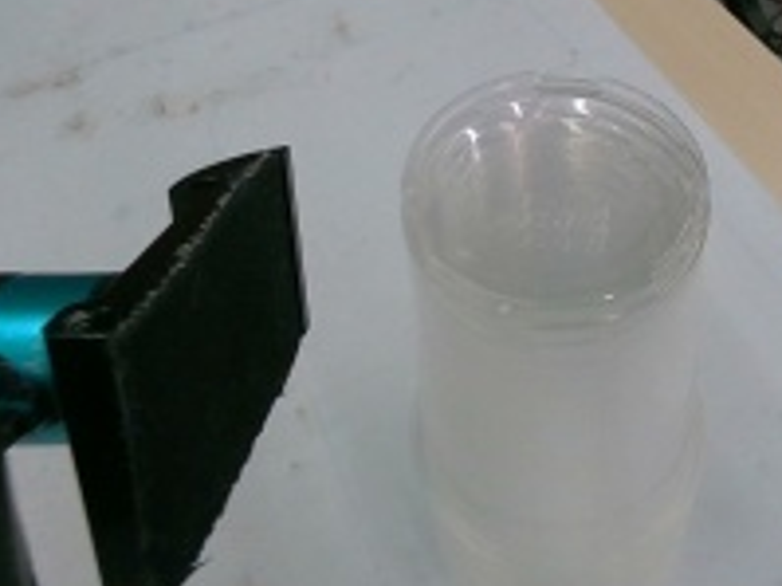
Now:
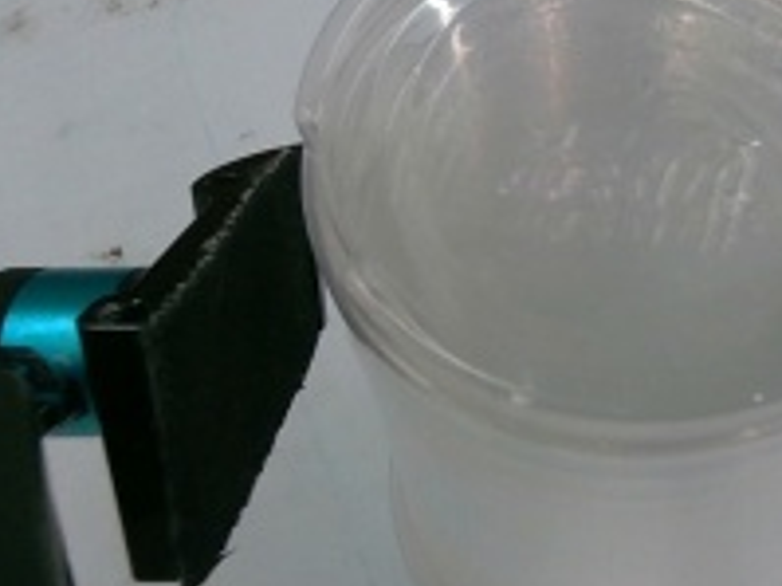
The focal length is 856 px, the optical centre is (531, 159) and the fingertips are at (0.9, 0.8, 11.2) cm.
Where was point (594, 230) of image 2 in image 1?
[538, 243]
